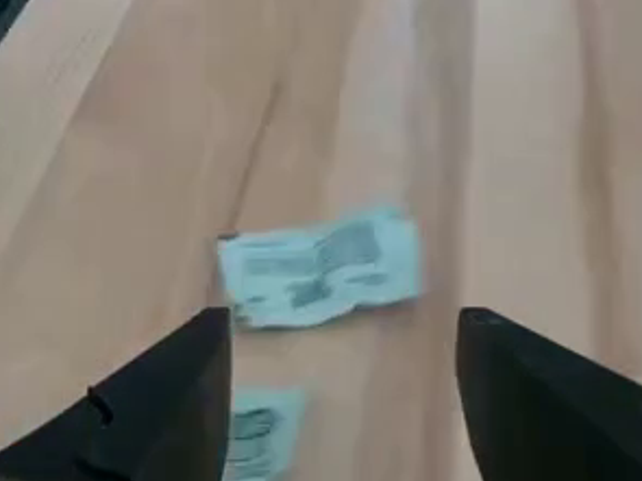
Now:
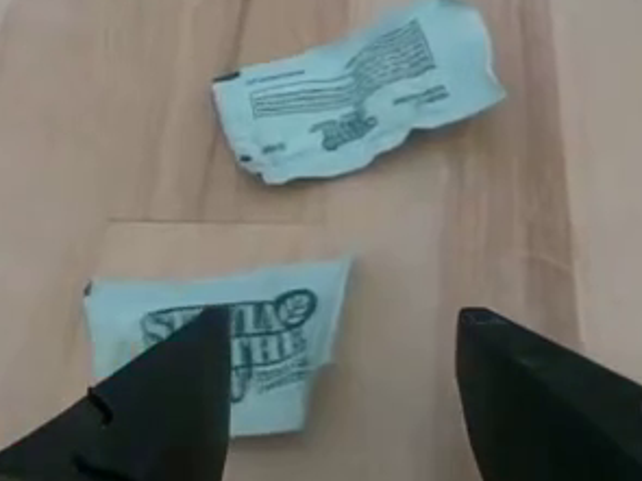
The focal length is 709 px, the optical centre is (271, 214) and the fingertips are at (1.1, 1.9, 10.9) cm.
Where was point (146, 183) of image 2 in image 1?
[158, 310]
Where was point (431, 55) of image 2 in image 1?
[378, 250]
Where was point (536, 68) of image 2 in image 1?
[451, 273]
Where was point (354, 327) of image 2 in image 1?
[304, 442]
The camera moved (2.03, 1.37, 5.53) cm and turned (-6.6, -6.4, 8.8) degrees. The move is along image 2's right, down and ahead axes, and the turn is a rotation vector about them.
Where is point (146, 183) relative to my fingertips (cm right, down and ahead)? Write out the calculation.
Same point in image 1: (158, 310)
Lens distortion: small
With the camera's turn undone = (158, 310) rotated by (6.6, 6.4, -8.8) degrees = (248, 237)
Shift in x = 248 - 146 = 102 px
Pixels from centre = 248 - 271 = -23 px
Depth = (focal length · move right - pixels from centre · move ahead) / shift = (709 · 2.03 - (-23) · 5.53) / 102 = (1439.27 - (-127.19)) / 102 = 1566.46 / 102 = 15.4 cm
Right of the camera = (x - centre x) · depth / focal length = (146 - 271) · 15.4 / 709 = -2.7 cm
Down from the camera = (y - centre y) · depth / focal length = (183 - 214) · 15.4 / 709 = -0.7 cm
Offset = (right, down, depth) - fingertips = (-2.7, -0.7, 15.4) - (1.1, 1.9, 10.9) = (-3.8, -2.6, 4.5) cm
Between the fingers? no
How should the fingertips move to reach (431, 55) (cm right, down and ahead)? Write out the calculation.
Same point in image 1: (378, 250)
Lens distortion: small
With the camera's turn undone = (378, 250) rotated by (6.6, 6.4, -8.8) degrees = (459, 145)
Shift in y = 145 - 55 = 90 px
Pixels from centre = 145 - 214 = -69 px
Depth = (focal length · move down - pixels from centre · move ahead) / shift = (709 · 1.37 - (-69) · 5.53) / 90 = (971.33 - (-381.57)) / 90 = 1352.9 / 90 = 15.0 cm
Right of the camera = (x - centre x) · depth / focal length = (431 - 271) · 15.0 / 709 = 3.4 cm
Down from the camera = (y - centre y) · depth / focal length = (55 - 214) · 15.0 / 709 = -3.4 cm
Offset = (right, down, depth) - fingertips = (3.4, -3.4, 15.0) - (1.1, 1.9, 10.9) = (2.3, -5.3, 4.1) cm
Between the fingers? no
